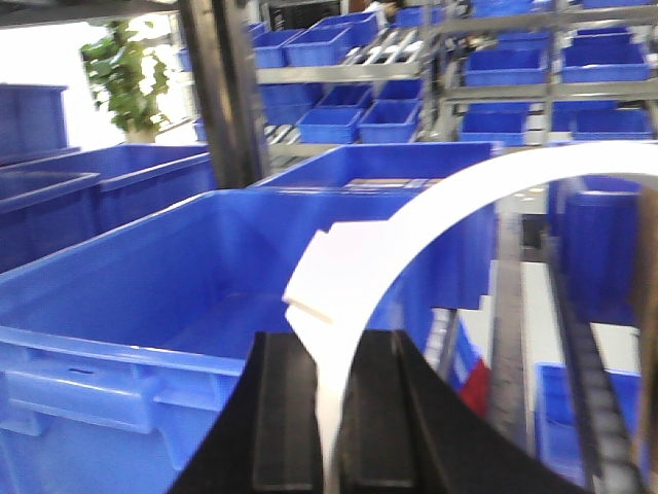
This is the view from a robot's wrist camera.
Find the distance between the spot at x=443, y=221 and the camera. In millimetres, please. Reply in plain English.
Close to 112 mm.
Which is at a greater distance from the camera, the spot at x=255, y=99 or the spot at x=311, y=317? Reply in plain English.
Farther: the spot at x=255, y=99
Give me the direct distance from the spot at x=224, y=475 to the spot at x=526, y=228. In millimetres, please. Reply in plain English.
1094 mm or so.
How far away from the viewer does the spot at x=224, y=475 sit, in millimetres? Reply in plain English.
Somewhere near 71 mm.
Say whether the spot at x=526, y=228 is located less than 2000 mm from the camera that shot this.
Yep.
